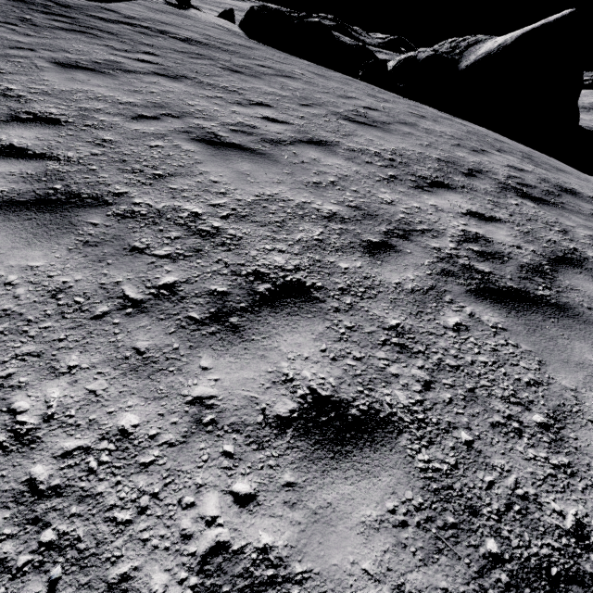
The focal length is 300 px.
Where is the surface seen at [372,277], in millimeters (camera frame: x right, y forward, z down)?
(694, 2727, -175)

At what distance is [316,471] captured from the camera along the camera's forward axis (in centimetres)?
148

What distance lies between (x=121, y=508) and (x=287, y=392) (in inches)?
35.8

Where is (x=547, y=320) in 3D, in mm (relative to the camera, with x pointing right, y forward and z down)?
(2346, 2775, 221)

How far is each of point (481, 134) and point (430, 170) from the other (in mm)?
6574

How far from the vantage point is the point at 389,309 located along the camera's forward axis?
2453 mm

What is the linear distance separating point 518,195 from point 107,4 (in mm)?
17254

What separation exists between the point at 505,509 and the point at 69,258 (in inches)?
124

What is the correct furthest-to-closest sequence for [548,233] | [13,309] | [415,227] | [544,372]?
1. [548,233]
2. [415,227]
3. [544,372]
4. [13,309]

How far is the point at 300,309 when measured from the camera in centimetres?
226

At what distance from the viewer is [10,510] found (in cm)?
117

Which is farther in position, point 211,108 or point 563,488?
point 211,108

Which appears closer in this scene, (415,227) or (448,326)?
(448,326)

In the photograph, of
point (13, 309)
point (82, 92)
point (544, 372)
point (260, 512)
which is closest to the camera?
point (260, 512)

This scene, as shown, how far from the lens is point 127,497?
1.27 metres

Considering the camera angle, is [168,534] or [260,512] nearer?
[168,534]

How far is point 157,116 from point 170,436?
16.4 feet

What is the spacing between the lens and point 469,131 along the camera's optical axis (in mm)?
9727

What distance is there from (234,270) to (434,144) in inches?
265

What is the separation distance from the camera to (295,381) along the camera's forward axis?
1818 millimetres

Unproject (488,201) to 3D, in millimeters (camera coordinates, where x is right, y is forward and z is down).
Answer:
(3209, 4949, -1585)

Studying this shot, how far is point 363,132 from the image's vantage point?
6.45 m

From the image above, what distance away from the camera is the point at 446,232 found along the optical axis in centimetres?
371
